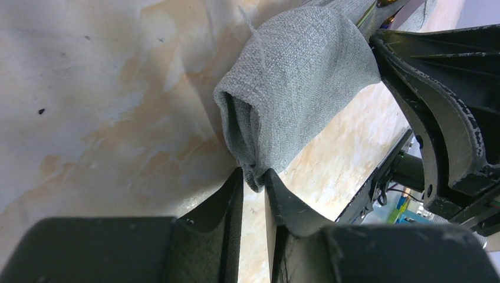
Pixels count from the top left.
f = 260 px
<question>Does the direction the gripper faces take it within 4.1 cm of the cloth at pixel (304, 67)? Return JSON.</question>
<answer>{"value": false}</answer>
